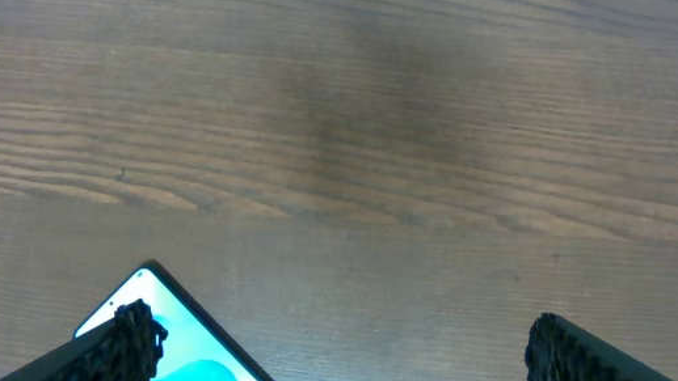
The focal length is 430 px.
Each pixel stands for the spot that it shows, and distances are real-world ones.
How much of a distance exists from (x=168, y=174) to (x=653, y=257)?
1.305 ft

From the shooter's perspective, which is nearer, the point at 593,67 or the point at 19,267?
the point at 19,267

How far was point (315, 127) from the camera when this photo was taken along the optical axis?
36.1 centimetres

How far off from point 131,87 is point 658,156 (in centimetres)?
45.7

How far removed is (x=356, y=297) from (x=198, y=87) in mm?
222

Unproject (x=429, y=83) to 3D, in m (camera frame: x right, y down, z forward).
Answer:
(0.079, -0.094, 0.372)

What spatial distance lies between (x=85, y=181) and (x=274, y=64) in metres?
0.184

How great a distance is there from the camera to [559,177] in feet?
1.155

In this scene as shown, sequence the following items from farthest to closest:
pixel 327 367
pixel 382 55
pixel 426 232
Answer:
pixel 382 55, pixel 426 232, pixel 327 367

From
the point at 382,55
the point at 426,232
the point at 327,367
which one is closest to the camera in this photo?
the point at 327,367

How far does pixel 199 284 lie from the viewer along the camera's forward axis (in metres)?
0.327

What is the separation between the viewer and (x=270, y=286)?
0.328 metres

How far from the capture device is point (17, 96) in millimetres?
364

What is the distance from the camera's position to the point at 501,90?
1.218ft

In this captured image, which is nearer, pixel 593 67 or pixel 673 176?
pixel 673 176

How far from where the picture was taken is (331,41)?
0.381m

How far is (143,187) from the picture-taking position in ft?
1.134

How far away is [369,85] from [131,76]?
0.207m

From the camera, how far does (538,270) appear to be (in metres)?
0.333

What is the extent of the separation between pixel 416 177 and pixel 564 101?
0.151 m

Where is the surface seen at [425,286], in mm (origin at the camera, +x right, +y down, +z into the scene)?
(67, 74, 329)

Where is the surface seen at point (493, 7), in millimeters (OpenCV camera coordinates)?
(144, -171, 393)

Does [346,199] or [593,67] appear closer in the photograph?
[346,199]
